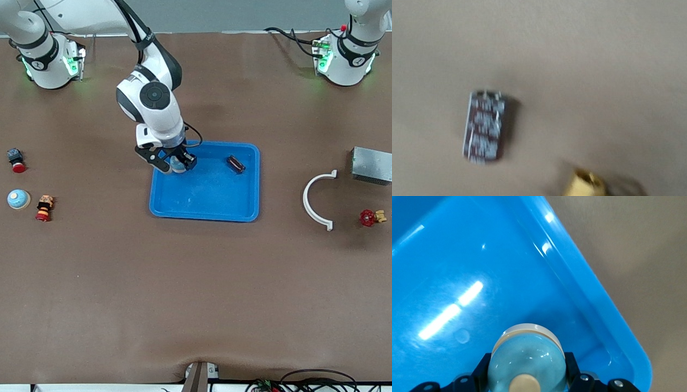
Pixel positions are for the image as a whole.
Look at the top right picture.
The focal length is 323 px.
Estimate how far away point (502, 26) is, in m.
0.226
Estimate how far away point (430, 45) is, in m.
0.237
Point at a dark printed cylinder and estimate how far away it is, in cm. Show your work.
Position in the image: (484, 127)
Endpoints: (481, 163), (489, 91)
Apparent size = sqrt((489 - 481)^2 + (163 - 91)^2) = 72 px
Actual size: about 5.0 cm
Distance from the camera = focal length * actual size / apparent size = 323 * 5.0 / 72 = 22.4 cm
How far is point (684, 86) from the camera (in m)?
0.217
